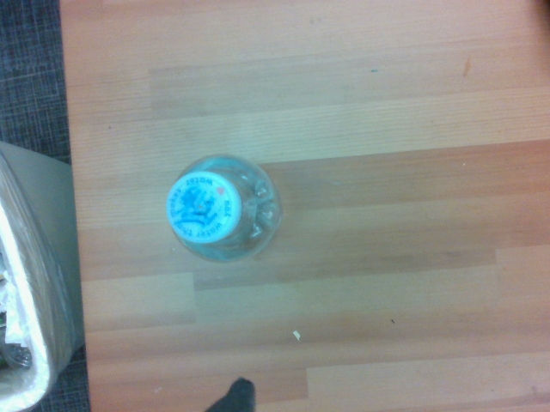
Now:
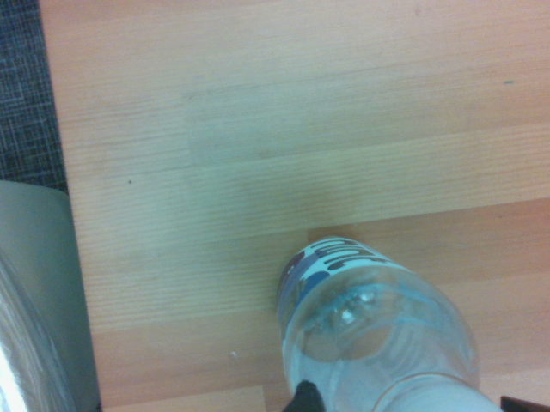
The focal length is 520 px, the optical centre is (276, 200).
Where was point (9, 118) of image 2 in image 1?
[46, 111]
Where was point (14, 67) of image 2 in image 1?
[53, 69]
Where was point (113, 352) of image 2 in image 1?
[92, 242]
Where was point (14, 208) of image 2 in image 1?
[41, 171]
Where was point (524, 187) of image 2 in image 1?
[382, 144]
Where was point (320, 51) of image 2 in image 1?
[244, 44]
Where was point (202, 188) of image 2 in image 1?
[158, 134]
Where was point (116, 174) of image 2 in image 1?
[101, 122]
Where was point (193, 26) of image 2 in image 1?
[159, 25]
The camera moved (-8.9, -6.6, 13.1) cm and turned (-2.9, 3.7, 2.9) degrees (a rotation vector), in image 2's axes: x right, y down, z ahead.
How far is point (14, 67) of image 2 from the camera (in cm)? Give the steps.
Same point in image 1: (53, 69)
Lens distortion: small
With the camera's turn undone = (53, 69) rotated by (2.9, -3.7, -2.9) degrees = (1, 49)
Disparity in y = 49 - 67 = -18 px
Pixels from centre = 49 - 200 = -151 px
Depth = (focal length × move down - pixels from centre × move ahead) / disparity = (520 × (-6.6) - (-151) × 13.1) / (-18) = (-3432 - (-1978.1)) / (-18) = -1453.9 / (-18) = 80.8 cm
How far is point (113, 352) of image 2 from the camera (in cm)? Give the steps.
Same point in image 1: (92, 242)
Lens distortion: small
With the camera's turn undone = (92, 242) rotated by (2.9, -3.7, -2.9) degrees = (56, 227)
Disparity in y = 227 - 352 = -125 px
Pixels from centre = 227 - 200 = 27 px
Depth = (focal length × move down - pixels from centre × move ahead) / disparity = (520 × (-6.6) - 27 × 13.1) / (-125) = (-3432 - 353.7) / (-125) = -3785.7 / (-125) = 30.3 cm
